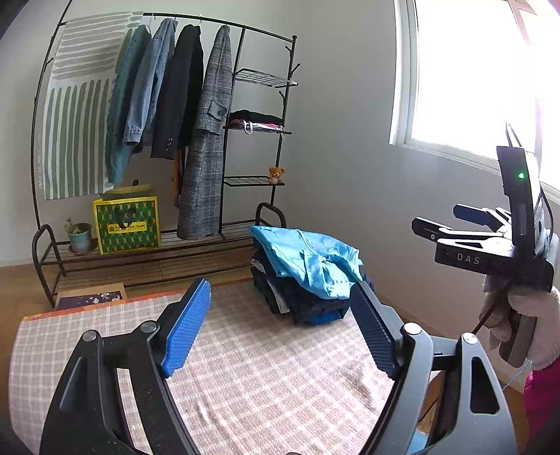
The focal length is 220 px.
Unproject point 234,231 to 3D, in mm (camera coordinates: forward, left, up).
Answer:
(1366, 280, -25)

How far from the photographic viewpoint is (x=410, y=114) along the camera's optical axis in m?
1.020

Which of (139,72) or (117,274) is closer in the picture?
(139,72)

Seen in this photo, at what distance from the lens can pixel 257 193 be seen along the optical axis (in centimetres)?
159.7

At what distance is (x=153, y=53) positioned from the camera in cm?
54.2

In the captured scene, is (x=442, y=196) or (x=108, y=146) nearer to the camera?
(x=108, y=146)

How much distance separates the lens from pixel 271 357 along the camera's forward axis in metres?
0.478

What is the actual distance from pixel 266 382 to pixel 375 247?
3.550 ft

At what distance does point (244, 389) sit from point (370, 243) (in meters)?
1.143

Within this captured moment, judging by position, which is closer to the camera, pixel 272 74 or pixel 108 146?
pixel 108 146

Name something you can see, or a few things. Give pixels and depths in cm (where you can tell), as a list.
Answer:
- folded light blue striped garment [306,259]: 61.8 cm
- yellow-green bag [127,225]: 87.3 cm
- teddy bear [276,174]: 131.4 cm
- black clothes rack [224,155]
- potted plant [78,235]
- cardboard box [90,295]

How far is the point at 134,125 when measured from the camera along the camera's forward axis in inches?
23.78

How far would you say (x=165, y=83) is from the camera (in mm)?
645

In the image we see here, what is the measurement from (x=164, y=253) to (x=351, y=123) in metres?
1.487

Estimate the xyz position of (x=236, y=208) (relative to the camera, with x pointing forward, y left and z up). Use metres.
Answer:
(1.567, 0.311, 0.137)

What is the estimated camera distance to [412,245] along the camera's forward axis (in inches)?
41.78

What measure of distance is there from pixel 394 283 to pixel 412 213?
0.433 meters

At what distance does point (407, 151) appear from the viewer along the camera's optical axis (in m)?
1.011
